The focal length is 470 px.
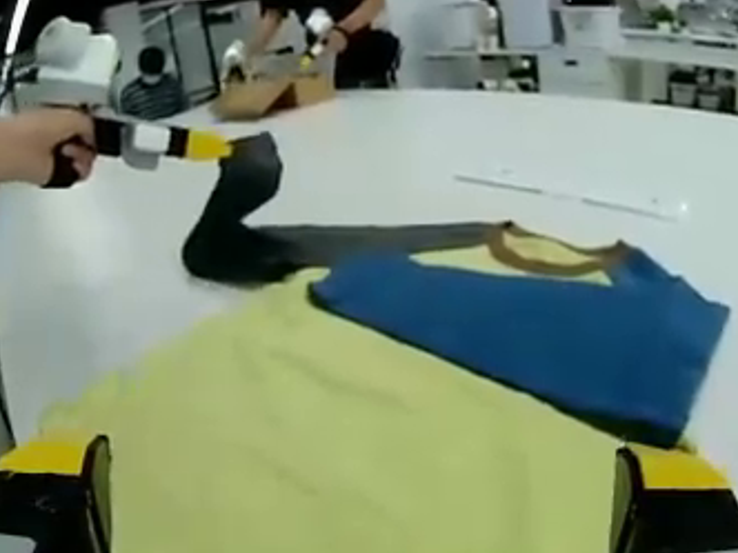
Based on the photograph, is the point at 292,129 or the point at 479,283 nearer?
the point at 479,283

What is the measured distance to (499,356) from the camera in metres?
0.293

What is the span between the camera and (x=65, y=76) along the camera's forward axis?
0.282 meters

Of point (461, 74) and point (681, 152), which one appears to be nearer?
point (681, 152)

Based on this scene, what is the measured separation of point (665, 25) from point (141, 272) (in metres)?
5.467

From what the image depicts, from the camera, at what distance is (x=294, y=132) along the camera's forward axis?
101.7 cm

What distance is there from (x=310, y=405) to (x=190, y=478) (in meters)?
0.087

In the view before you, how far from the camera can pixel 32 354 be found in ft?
1.190

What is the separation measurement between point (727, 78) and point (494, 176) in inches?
183.53

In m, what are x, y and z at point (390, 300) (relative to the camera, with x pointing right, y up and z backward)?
(0.016, -0.019, -0.364)

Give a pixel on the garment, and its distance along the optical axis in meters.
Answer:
[443,389], 0.281 meters

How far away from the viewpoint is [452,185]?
1.918 ft

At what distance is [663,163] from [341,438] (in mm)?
573

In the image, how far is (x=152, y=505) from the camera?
222 mm

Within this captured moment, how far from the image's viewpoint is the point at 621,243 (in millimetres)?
374

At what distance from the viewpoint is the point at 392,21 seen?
258.4 centimetres

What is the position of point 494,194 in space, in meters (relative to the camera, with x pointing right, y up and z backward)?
(0.150, 0.096, -0.541)

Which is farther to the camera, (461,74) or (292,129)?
(461,74)
